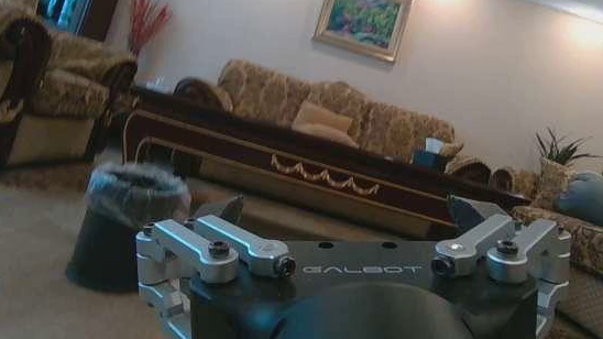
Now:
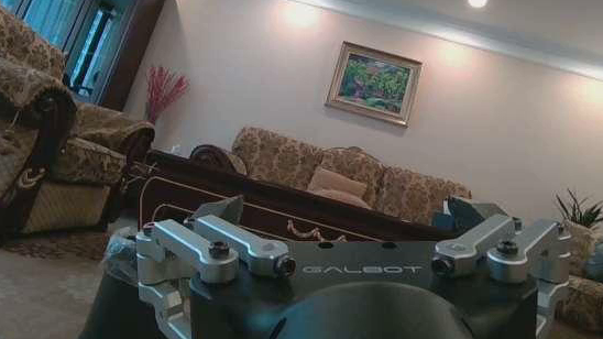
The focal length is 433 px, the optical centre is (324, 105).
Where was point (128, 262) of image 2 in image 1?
[110, 197]
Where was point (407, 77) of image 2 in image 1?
[397, 12]
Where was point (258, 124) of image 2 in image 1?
[243, 59]
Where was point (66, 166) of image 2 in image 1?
[46, 99]
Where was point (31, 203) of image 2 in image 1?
[12, 135]
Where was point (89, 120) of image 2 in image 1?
[69, 51]
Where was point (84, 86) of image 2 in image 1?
[63, 13]
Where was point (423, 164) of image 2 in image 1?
[408, 100]
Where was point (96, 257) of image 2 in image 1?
[82, 187]
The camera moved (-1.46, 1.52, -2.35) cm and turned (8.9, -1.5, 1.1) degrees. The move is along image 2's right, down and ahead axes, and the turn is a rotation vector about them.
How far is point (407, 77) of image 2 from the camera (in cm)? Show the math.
In image 1: (397, 12)
Lens distortion: small
With the camera's turn undone = (397, 12) rotated by (-8.9, 1.5, -1.1) degrees = (406, 79)
Disparity in y = 79 - 77 = 2 px, too small to triangulate
Depth by eye ~ 414.6 cm
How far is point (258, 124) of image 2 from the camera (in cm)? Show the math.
In image 1: (243, 59)
Lens distortion: small
With the camera's turn undone = (243, 59) rotated by (-8.9, 1.5, -1.1) degrees = (255, 128)
Disparity in y = 128 - 124 = 4 px, too small to triangulate
Depth by eye ~ 403.3 cm
